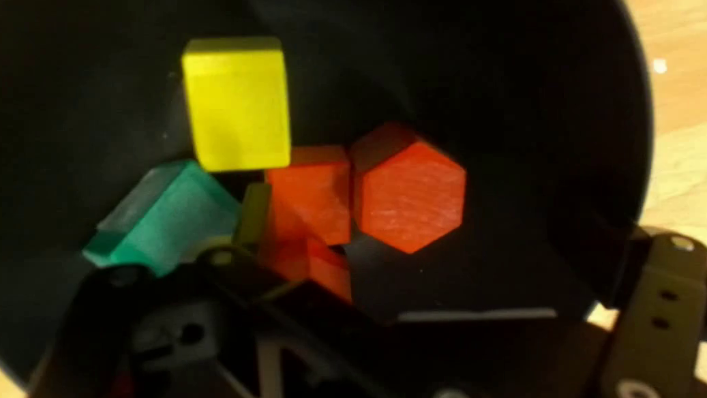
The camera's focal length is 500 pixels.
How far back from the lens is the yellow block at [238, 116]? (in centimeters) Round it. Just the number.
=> 15
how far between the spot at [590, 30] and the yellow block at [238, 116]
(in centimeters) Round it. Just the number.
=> 10
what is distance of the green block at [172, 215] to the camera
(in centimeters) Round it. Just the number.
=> 16
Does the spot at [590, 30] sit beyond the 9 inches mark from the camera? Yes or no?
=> No
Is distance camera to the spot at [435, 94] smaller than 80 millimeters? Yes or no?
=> No
